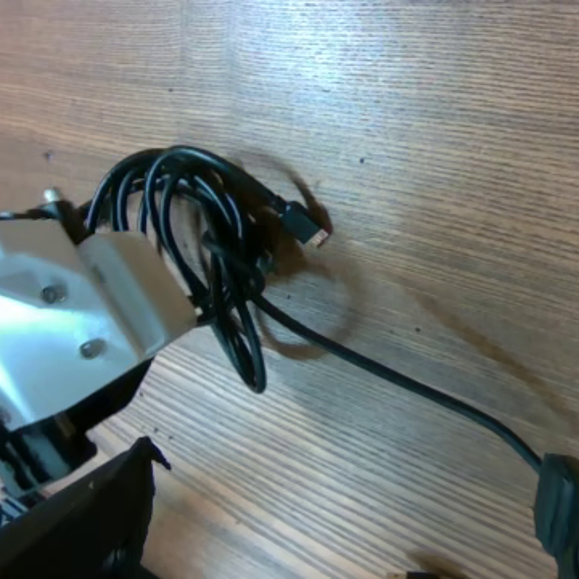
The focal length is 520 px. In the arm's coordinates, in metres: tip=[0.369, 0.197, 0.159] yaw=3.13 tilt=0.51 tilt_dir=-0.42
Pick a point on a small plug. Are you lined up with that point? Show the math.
Small plug: at (301, 225)
Spot straight below the gripper: (522, 289)
Gap right in the picture ≈ -0.117 m
Gap up in the picture ≈ 0.024 m
Picture right, in the arm's axes = (cos(yaw), sin(yaw)) = (cos(3.13), sin(3.13)) = (-1.000, 0.012)
Picture up, in the arm's axes = (-sin(yaw), cos(yaw)) = (-0.012, -1.000)
Move = gap right × picture right + gap up × picture up = -0.117 × (-1.000, 0.012) + 0.024 × (-0.012, -1.000) = (0.117, -0.025) m
Goal = tip + move = (0.369, 0.197) + (0.117, -0.025) = (0.486, 0.172) m
Length of the move = √(0.117² + (-0.025)²) = 0.120 m
Lined up (within 0.02 m)? 0.120 ≥ 0.02, so no
